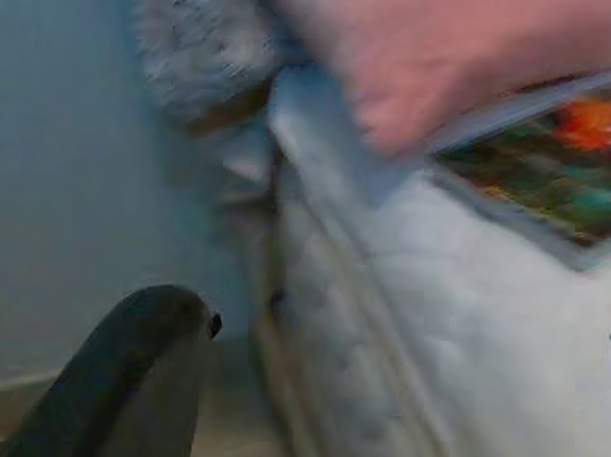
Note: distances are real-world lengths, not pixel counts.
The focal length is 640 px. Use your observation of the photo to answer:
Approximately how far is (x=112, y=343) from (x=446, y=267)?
318 mm

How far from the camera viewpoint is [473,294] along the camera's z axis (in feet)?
1.159

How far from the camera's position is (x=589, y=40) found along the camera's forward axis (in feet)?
1.640

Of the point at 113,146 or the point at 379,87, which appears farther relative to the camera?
the point at 113,146

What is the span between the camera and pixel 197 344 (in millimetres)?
97

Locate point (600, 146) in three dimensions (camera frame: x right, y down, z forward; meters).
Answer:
(0.199, -0.055, 0.415)

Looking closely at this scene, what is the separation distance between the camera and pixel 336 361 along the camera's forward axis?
50.3 centimetres

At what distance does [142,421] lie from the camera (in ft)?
0.243

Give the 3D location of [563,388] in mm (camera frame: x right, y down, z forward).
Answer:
(120, 75, 283)

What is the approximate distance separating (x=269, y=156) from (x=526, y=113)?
290mm

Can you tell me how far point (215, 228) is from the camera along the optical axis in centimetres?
95.9

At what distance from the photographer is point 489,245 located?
373 mm

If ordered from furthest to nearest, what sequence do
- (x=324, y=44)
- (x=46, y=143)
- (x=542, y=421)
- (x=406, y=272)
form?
1. (x=46, y=143)
2. (x=324, y=44)
3. (x=406, y=272)
4. (x=542, y=421)

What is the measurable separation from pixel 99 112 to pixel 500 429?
70.4cm

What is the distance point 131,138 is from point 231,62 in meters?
0.300

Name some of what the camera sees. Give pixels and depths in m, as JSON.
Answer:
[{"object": "book", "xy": [610, 154], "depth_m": 0.406}]

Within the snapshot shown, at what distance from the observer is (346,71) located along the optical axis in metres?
0.464

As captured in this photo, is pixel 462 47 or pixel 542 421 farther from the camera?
pixel 462 47
